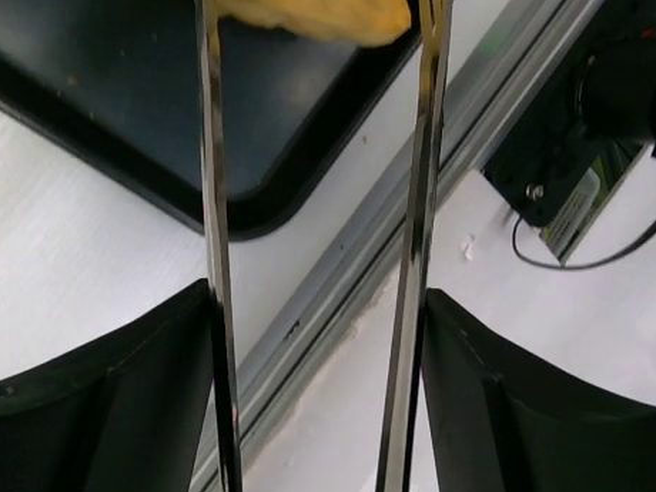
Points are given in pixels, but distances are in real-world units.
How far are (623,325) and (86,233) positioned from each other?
42.8cm

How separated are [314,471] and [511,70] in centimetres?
28.7

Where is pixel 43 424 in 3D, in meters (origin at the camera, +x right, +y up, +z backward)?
(-0.032, -0.020, -0.064)

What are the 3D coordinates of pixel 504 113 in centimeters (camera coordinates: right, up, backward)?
(11.0, 8.3, -34.6)

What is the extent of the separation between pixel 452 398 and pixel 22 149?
0.222 meters

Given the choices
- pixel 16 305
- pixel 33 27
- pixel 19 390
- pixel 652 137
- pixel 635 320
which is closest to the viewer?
pixel 19 390

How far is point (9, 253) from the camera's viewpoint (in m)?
0.255

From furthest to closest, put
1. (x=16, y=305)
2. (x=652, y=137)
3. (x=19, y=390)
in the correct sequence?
1. (x=652, y=137)
2. (x=16, y=305)
3. (x=19, y=390)

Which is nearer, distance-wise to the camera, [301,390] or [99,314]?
[99,314]

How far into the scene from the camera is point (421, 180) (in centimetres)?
15.1

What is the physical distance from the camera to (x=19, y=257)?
257 millimetres

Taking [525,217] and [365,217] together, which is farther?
[525,217]

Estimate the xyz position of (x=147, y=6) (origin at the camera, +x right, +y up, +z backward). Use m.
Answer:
(-0.080, 0.106, -0.245)

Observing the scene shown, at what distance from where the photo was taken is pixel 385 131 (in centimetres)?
32.0

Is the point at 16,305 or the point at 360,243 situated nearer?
the point at 16,305

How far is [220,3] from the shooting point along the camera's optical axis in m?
0.221

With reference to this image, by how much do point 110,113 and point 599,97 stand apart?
11.11 inches

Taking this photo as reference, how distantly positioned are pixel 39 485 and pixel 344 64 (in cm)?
26.4

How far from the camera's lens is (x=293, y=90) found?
28.7 cm

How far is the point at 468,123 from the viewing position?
345mm

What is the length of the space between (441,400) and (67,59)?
215mm

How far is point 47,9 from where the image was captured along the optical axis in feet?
0.754

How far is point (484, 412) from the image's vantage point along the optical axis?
0.079m
